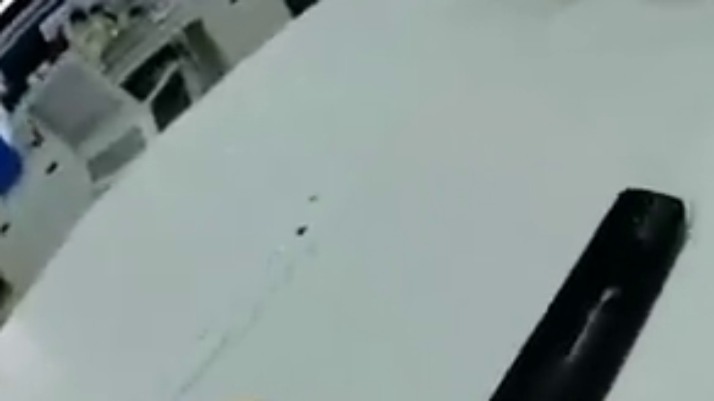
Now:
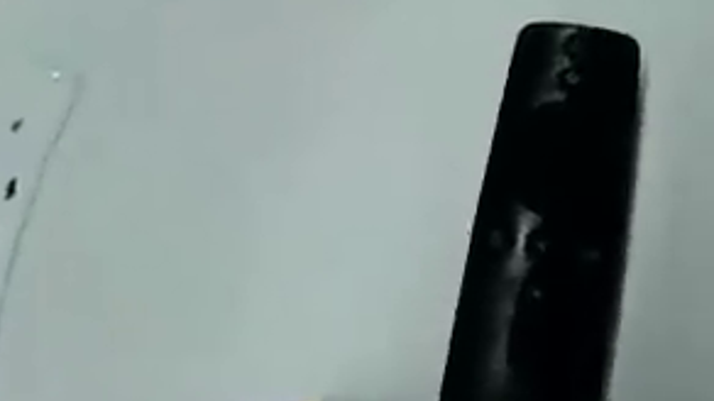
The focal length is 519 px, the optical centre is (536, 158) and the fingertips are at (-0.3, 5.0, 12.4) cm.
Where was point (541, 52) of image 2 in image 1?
[627, 204]
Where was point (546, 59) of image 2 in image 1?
[628, 208]
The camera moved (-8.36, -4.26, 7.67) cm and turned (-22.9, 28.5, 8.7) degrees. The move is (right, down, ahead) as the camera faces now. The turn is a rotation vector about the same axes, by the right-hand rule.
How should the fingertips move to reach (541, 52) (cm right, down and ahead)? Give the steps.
Match in image 1: (627, 204)
Lens distortion: small
Without the rotation = (627, 204) rotated by (22.9, -28.5, -8.7) degrees = (346, -10)
Parallax in x = 346 - 541 = -195 px
Pixels from centre = 346 - 536 = -190 px
Depth = (focal length · move right - pixels from centre · move ahead) / parallax = (519 · (-8.36) - (-190) · 7.67) / (-195) = (-4338.84 - (-1457.3)) / (-195) = -2881.54 / (-195) = 14.8 cm
Right of the camera = (x - centre x) · depth / focal length = (541 - 536) · 14.8 / 519 = 0.1 cm
Down from the camera = (y - centre y) · depth / focal length = (52 - 158) · 14.8 / 519 = -3.0 cm
From the fingertips = (right, down, depth) - fingertips = (0.1, -3.0, 14.8) - (-0.3, 5.0, 12.4) = (0.4, -8.0, 2.4) cm
Would the fingertips close on that exact spot? no
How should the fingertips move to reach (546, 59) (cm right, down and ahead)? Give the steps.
Match in image 1: (628, 208)
Lens distortion: small
Without the rotation = (628, 208) rotated by (22.9, -28.5, -8.7) degrees = (348, -5)
Parallax in x = 348 - 546 = -198 px
Pixels from centre = 348 - 536 = -188 px
Depth = (focal length · move right - pixels from centre · move ahead) / parallax = (519 · (-8.36) - (-188) · 7.67) / (-198) = (-4338.84 - (-1441.96)) / (-198) = -2896.88 / (-198) = 14.6 cm
Right of the camera = (x - centre x) · depth / focal length = (546 - 536) · 14.6 / 519 = 0.3 cm
Down from the camera = (y - centre y) · depth / focal length = (59 - 158) · 14.6 / 519 = -2.8 cm
From the fingertips = (right, down, depth) - fingertips = (0.3, -2.8, 14.6) - (-0.3, 5.0, 12.4) = (0.6, -7.8, 2.2) cm
Would the fingertips close on that exact spot? no
